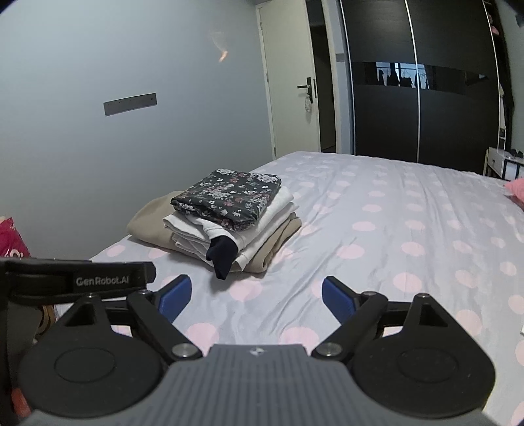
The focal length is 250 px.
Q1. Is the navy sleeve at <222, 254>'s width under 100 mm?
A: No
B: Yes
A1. B

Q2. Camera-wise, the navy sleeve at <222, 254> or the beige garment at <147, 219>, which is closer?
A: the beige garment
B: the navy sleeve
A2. B

